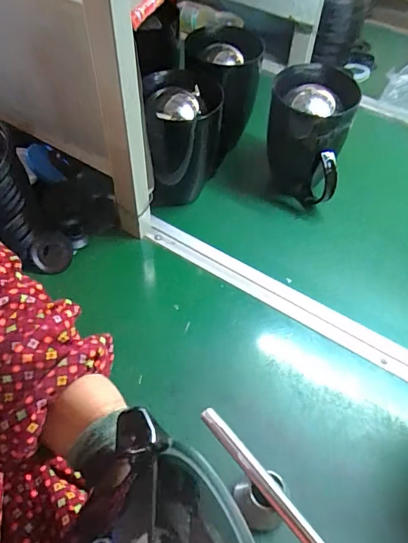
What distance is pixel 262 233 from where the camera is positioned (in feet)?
2.518

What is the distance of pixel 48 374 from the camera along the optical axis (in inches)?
13.23

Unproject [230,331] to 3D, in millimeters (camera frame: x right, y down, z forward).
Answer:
(37, 84, 635)

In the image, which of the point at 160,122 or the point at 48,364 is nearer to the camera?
the point at 48,364

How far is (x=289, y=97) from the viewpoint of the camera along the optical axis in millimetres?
688

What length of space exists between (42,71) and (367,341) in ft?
1.968

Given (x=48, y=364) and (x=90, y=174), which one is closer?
(x=48, y=364)

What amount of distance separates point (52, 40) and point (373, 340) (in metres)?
0.583

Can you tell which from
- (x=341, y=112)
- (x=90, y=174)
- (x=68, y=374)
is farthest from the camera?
(x=90, y=174)

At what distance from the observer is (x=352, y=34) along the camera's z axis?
1015 millimetres

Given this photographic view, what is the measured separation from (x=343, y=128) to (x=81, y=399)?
0.533 m

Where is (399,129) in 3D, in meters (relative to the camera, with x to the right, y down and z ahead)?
(0.389, -0.282, 0.906)

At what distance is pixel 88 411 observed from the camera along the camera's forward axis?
1.110ft

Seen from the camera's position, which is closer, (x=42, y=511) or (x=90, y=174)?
(x=42, y=511)

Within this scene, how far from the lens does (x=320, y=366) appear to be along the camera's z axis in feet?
1.990

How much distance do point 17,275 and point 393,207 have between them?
0.641 metres

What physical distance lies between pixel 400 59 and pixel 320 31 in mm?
239

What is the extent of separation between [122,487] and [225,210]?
0.557 metres

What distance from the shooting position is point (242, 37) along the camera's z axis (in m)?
0.769

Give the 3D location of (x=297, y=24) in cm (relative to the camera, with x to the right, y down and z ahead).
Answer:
(19.6, -51.7, 95.5)

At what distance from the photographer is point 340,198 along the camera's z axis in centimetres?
75.0

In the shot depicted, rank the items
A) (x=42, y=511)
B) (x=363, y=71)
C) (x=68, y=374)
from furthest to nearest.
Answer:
(x=363, y=71), (x=42, y=511), (x=68, y=374)

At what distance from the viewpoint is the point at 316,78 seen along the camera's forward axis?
0.695 meters
